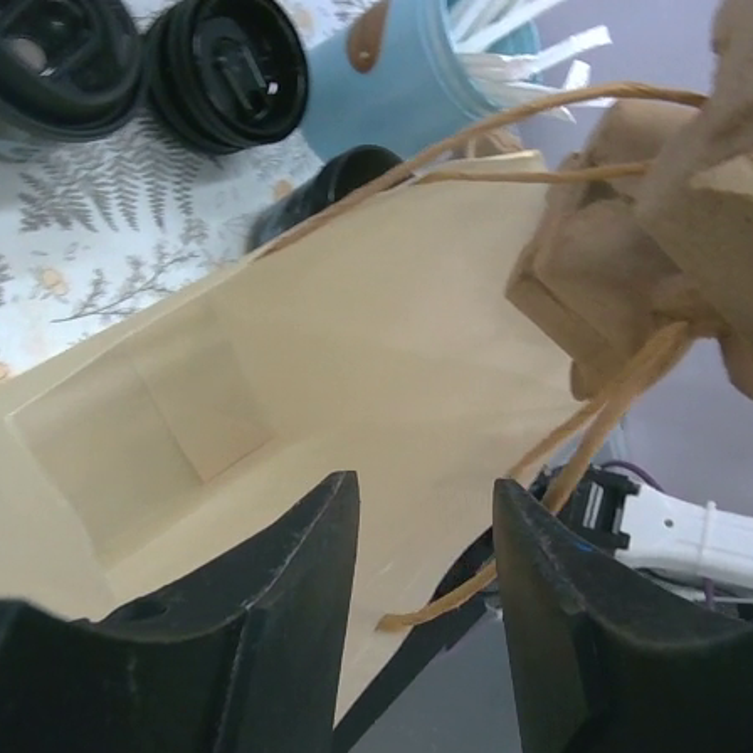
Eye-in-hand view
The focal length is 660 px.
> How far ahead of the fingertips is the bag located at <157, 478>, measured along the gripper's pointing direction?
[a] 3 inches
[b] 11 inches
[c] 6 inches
c
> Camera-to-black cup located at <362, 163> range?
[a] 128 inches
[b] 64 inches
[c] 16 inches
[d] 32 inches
c
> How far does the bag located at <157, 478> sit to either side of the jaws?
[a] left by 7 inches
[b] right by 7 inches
a
